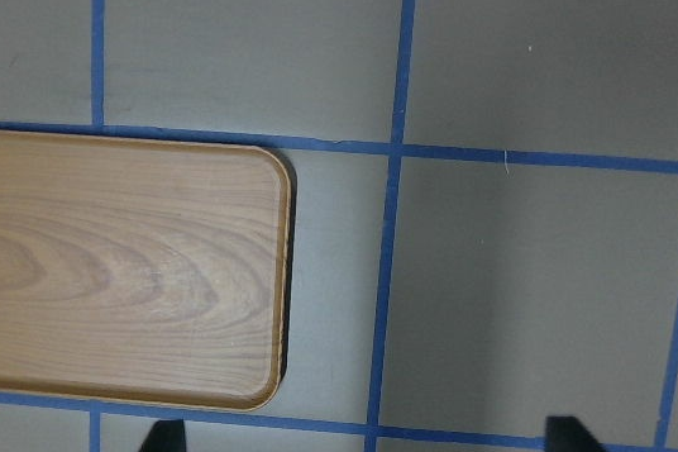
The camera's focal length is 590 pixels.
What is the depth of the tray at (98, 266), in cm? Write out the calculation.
True span: about 22.6 cm
Edge pixels: (92, 397), (109, 138)
Span in the image = sqrt((109 - 92)^2 + (397 - 138)^2) = 260 px
Depth = focal length * true span / span in the image = 590 * 22.6 / 260 = 51.3 cm
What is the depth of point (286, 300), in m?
0.491
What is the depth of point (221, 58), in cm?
46.7
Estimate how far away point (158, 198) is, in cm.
48.3
